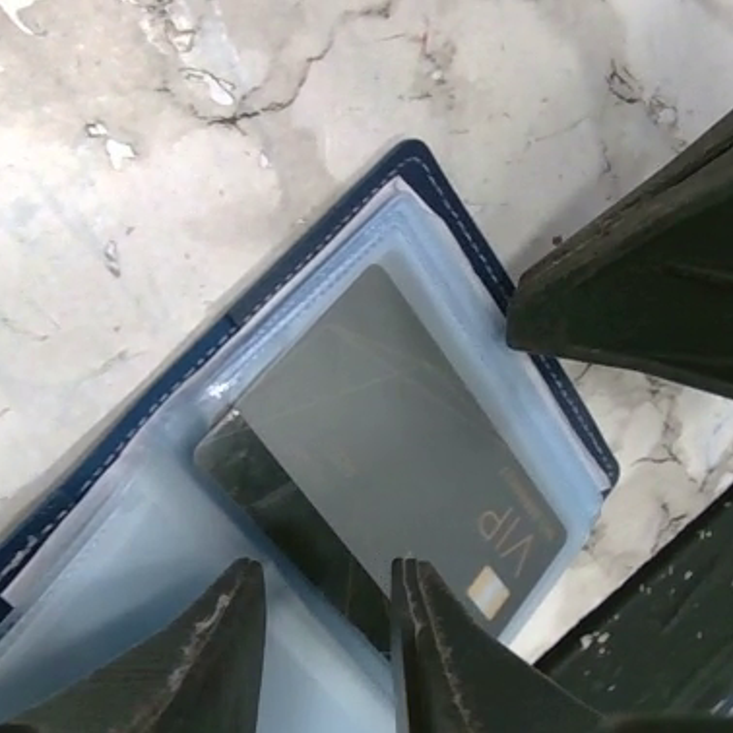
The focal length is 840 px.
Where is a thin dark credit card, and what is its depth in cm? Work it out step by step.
Location: (361, 460)
Edges: (304, 574), (478, 407)
Size in pixels = √((478 − 304)² + (574 − 407)²) = 241 px
Real size ≈ 5.4 cm
Distance from the camera = focal length × real size ÷ size in pixels = 840 × 5.4 ÷ 241 = 18.8 cm
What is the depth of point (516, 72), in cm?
19.4
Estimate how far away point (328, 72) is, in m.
0.166
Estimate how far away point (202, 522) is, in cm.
15.7
